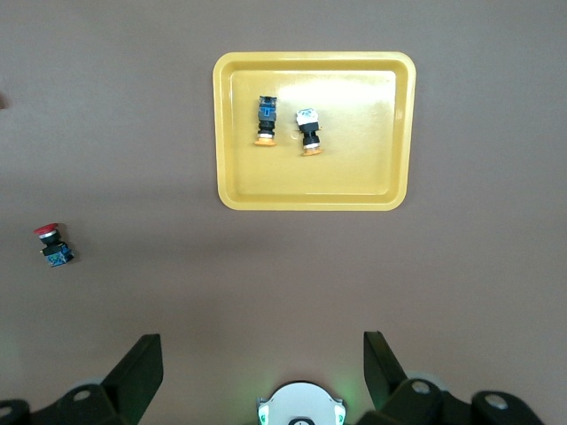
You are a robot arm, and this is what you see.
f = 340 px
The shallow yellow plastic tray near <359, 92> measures 33.3 centimeters across.
